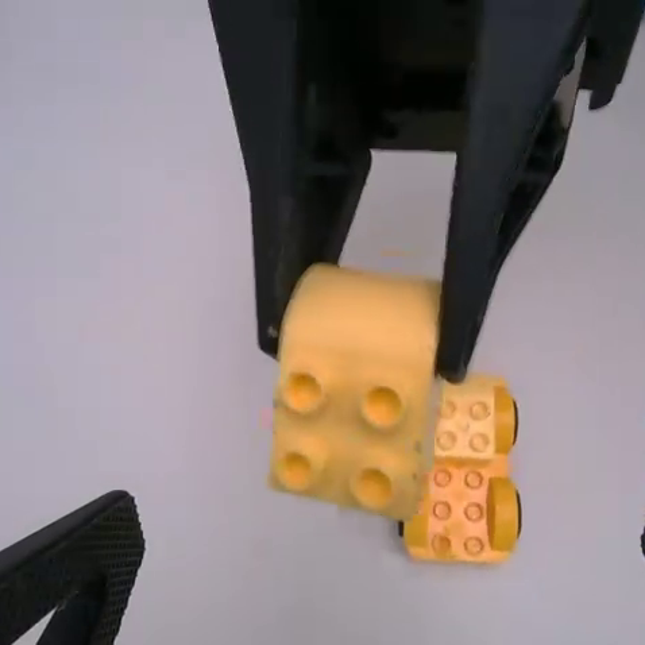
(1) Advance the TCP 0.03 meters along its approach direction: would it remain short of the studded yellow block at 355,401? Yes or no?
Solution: no
